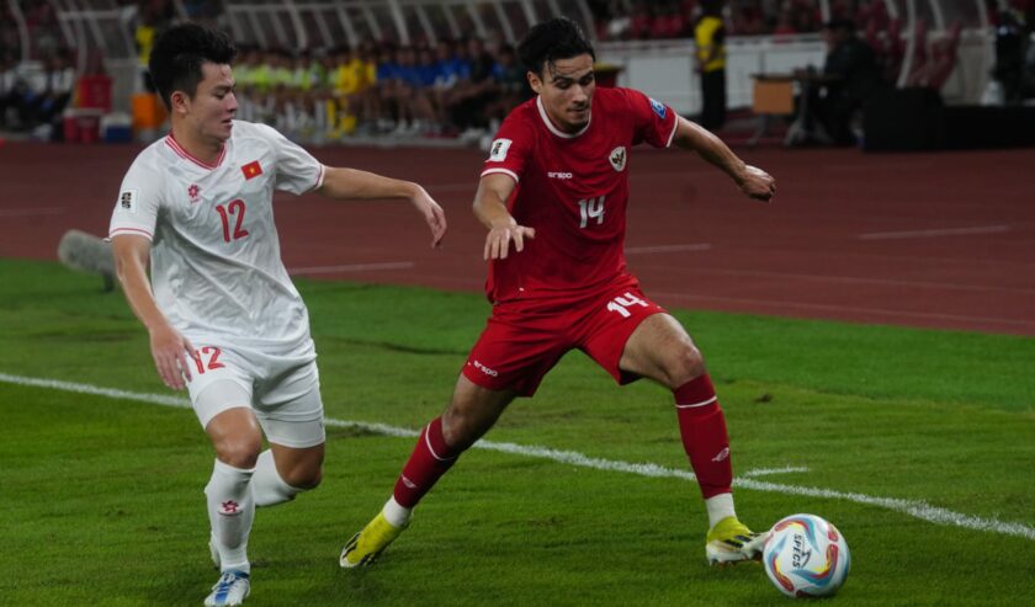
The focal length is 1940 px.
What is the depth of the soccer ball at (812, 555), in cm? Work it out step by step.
Endpoints: (761, 557), (851, 557)
Actual span ≈ 28.6 cm
Span in pixels = 851 − 761 = 90 px
Depth = focal length × actual span / span in pixels = 1940 × 28.6 / 90 = 616.5 cm
